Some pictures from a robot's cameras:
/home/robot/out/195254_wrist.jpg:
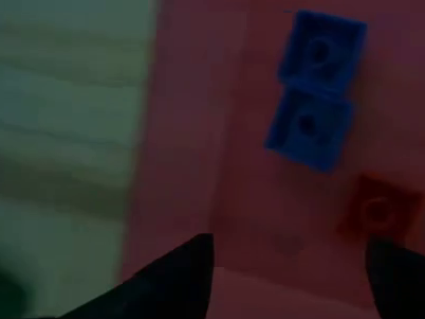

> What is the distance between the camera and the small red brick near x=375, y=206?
158 millimeters
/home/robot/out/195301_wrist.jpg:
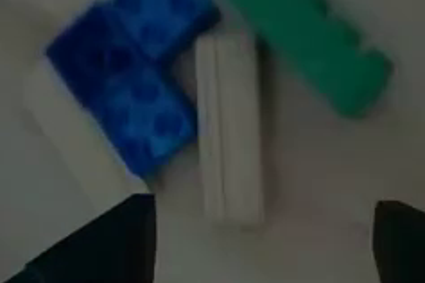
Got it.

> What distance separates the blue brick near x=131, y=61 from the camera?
228 millimeters
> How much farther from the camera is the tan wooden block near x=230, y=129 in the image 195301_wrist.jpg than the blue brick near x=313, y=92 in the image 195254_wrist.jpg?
71 millimeters
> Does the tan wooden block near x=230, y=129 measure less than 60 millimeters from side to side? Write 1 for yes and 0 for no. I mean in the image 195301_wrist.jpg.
1
